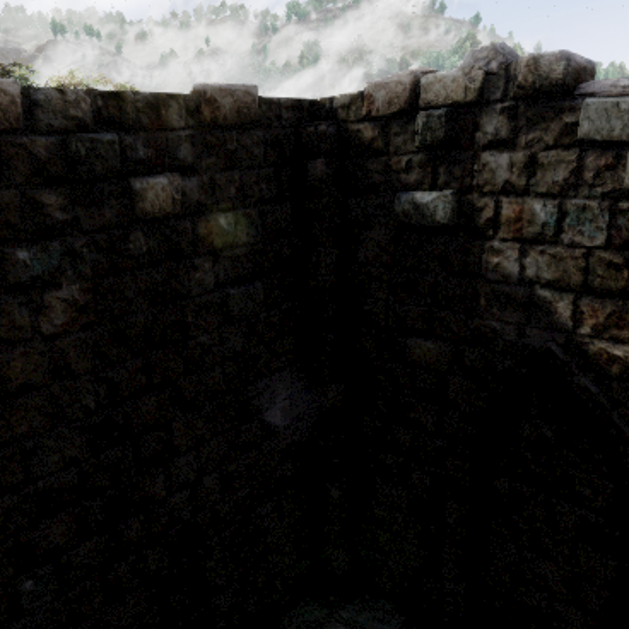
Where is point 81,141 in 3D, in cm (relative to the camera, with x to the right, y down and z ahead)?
(-190, -141, 421)

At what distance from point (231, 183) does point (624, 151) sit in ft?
11.9

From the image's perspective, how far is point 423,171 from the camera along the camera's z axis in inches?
242

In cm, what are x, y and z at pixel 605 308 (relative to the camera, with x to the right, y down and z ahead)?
(263, -7, 537)

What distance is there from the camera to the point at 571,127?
17.1ft

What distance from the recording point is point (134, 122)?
15.4 ft

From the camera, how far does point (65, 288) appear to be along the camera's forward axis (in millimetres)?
4444

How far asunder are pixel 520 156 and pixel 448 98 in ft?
3.12

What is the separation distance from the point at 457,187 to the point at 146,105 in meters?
3.27

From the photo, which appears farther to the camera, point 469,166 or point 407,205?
point 407,205

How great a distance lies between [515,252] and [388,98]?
2158 mm

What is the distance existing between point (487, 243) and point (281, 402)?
3.10 meters

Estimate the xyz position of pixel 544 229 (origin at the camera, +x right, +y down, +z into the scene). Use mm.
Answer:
(2156, -827, 5517)

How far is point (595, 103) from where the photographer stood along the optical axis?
5006 mm

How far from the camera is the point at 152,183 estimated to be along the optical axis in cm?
488

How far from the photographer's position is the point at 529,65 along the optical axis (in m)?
5.22

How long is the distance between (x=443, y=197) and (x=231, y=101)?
7.95 feet

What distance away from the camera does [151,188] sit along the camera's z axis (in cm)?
488

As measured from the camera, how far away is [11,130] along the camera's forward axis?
380 cm
